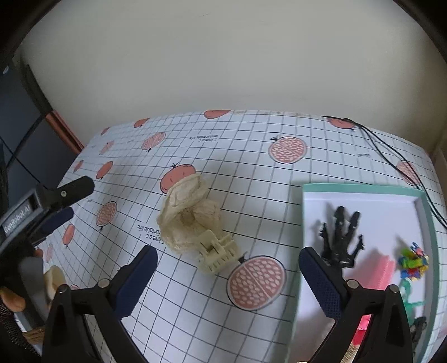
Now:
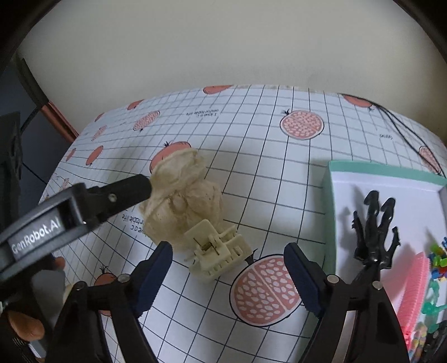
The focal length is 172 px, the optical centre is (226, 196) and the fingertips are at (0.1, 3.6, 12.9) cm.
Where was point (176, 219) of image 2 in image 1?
[185, 229]
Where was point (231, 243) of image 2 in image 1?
[227, 246]
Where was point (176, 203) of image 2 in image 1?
[185, 218]
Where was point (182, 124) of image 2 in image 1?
[186, 148]
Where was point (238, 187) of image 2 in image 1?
[233, 204]
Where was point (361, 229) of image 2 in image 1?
[327, 236]
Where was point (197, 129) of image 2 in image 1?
[200, 154]
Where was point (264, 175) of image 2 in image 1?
[254, 195]
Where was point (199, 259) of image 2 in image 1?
[204, 258]
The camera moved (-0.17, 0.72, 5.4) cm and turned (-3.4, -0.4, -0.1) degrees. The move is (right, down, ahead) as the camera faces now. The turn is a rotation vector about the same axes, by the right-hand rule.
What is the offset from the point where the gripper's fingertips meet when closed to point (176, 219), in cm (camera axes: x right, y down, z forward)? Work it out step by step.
Same point in image 1: (185, 229)
Lens distortion: small
With the camera's turn undone = (185, 229) rotated by (3.4, 0.4, 0.1) degrees = (187, 218)
Parallax in x = 187 - 176 = 11 px
Pixels from centre = 187 - 226 = -39 px
Depth = (focal length * move right - pixels from centre * move ahead) / parallax = (172 * (-0.17) - (-39) * 5.4) / 11 = (-29.24 - (-210.6)) / 11 = 181.36 / 11 = 16.5 cm
Right of the camera ~ -5.1 cm
Down from the camera ~ 2.2 cm
From the fingertips = (right, down, depth) - fingertips = (-5.1, 2.2, 16.5) - (0.1, 3.6, 12.9) = (-5.2, -1.4, 3.6) cm
Would closing now pinch that exact spot? no
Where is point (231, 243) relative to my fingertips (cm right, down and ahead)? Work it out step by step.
Same point in image 1: (227, 246)
Lens distortion: small
With the camera's turn undone = (227, 246) rotated by (3.4, 0.4, 0.1) degrees = (228, 235)
Parallax in y = 235 - 243 = -8 px, too small to triangulate
Depth by eye ~ 12.5 cm
Right of the camera = (x - centre x) * depth / focal length = (231 - 226) * 12.5 / 172 = 0.4 cm
Down from the camera = (y - centre y) * depth / focal length = (243 - 196) * 12.5 / 172 = 3.4 cm
From the fingertips = (right, down, depth) - fingertips = (0.4, 3.4, 12.5) - (0.1, 3.6, 12.9) = (0.3, -0.2, -0.4) cm
Would closing now pinch that exact spot? yes
